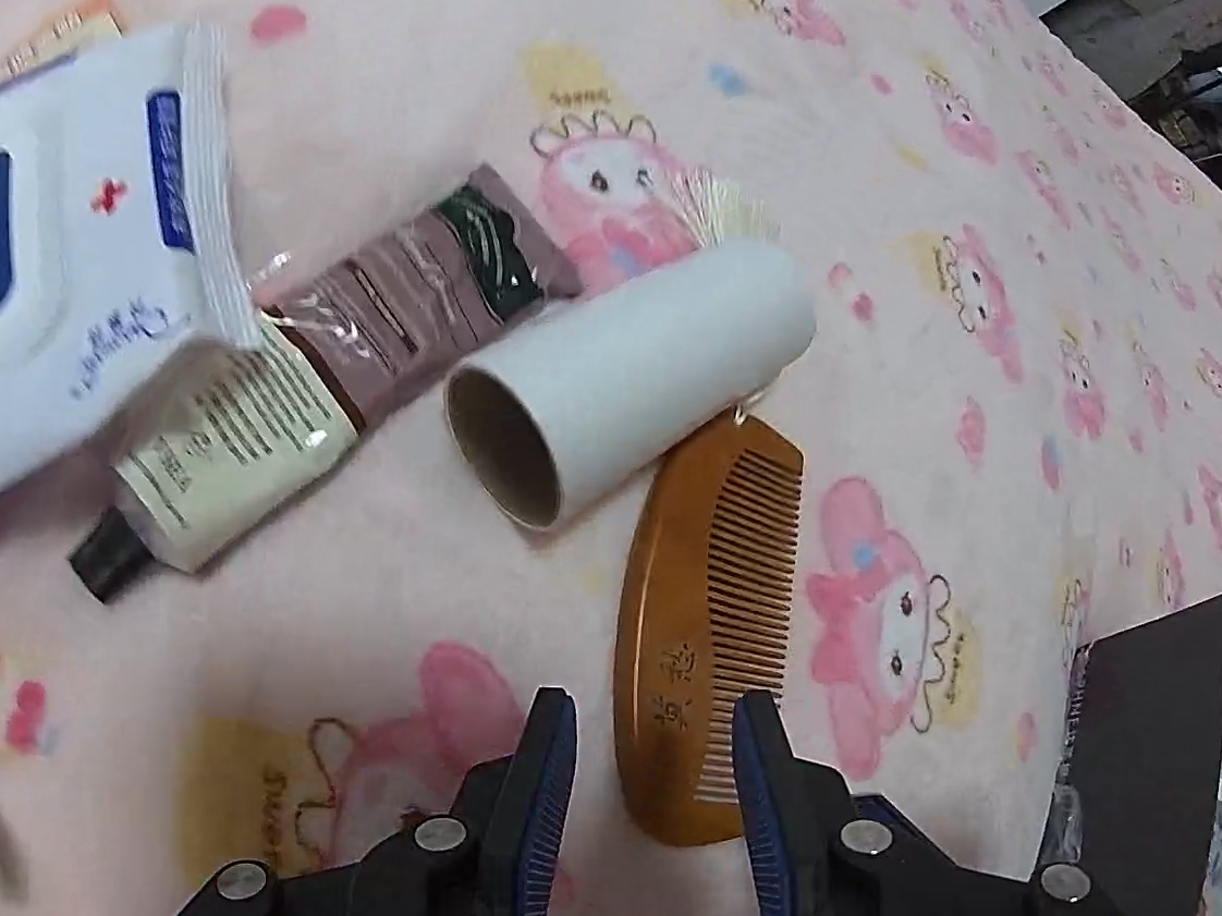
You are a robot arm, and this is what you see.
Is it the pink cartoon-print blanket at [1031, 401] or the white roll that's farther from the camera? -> My answer is the pink cartoon-print blanket.
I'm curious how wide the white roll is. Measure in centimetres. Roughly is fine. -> The white roll: about 4 cm.
